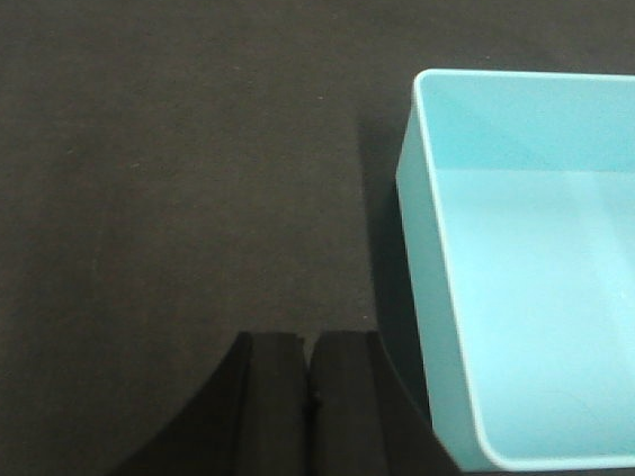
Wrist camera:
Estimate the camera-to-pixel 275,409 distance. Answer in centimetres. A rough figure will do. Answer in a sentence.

The camera sees pixel 275,409 at a depth of 9 centimetres.

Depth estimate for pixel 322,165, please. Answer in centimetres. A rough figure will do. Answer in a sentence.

Pixel 322,165 is at a depth of 43 centimetres.

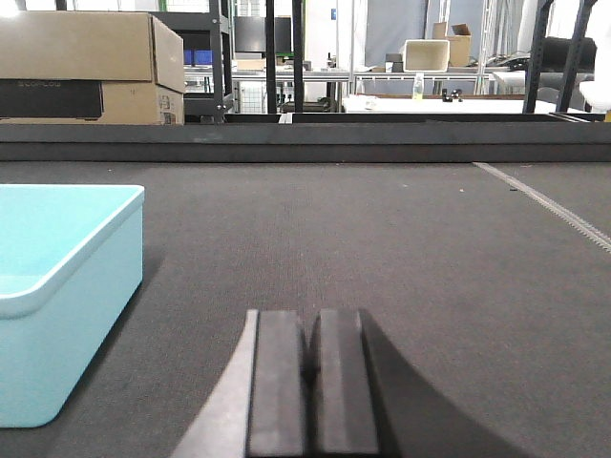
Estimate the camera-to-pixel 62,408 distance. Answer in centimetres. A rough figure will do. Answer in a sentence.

The camera sees pixel 62,408 at a depth of 33 centimetres.

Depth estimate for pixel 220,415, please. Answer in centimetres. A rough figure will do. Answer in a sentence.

Pixel 220,415 is at a depth of 8 centimetres.

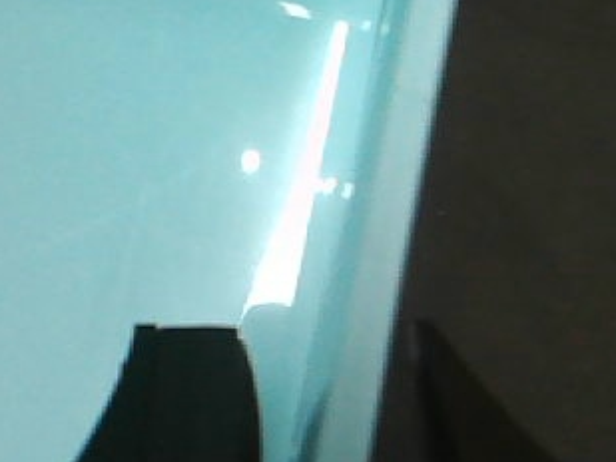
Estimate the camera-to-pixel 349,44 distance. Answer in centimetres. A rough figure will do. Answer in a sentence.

The camera sees pixel 349,44 at a depth of 20 centimetres.

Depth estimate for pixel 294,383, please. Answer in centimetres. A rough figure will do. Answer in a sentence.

Pixel 294,383 is at a depth of 18 centimetres.

